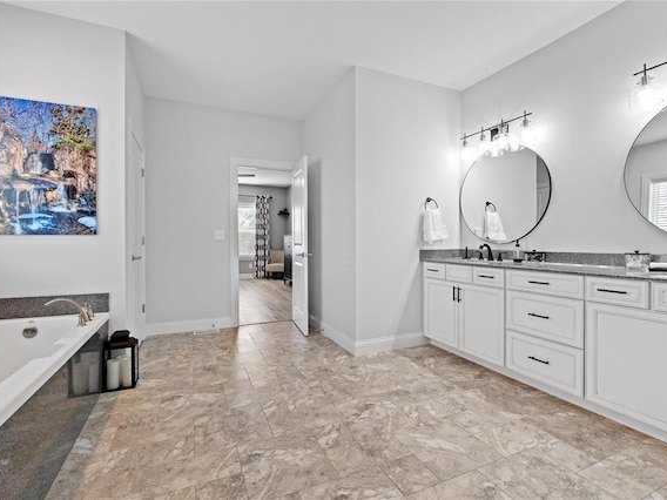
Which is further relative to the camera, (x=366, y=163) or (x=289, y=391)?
(x=366, y=163)

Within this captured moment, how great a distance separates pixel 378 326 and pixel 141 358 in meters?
2.18

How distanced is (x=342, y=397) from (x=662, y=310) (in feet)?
6.04

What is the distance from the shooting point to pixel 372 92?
10.3 ft

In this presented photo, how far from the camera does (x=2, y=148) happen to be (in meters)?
2.14

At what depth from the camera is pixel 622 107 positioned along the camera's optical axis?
234 cm

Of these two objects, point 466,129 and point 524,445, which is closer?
point 524,445

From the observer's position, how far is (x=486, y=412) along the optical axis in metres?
2.10

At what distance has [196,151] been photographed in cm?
387

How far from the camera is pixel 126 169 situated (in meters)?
2.50

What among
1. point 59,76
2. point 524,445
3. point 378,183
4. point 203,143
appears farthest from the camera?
point 203,143

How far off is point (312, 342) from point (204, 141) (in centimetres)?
262

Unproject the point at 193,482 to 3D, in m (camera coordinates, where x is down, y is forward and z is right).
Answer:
(1.02, 1.45, -0.62)

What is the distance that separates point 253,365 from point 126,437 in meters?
1.13

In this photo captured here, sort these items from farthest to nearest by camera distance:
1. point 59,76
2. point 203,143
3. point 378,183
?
point 203,143, point 378,183, point 59,76

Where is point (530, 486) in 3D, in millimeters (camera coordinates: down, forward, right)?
(1020, 1473, 845)

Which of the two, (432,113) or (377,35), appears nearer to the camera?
(377,35)

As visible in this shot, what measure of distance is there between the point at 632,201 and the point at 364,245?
1914 mm

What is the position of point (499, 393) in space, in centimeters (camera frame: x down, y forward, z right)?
(100, 237, 115)

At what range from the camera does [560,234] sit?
8.94ft

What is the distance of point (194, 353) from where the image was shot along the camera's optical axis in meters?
3.10

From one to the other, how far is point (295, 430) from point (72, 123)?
2.55 m

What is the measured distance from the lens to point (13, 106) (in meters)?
2.17
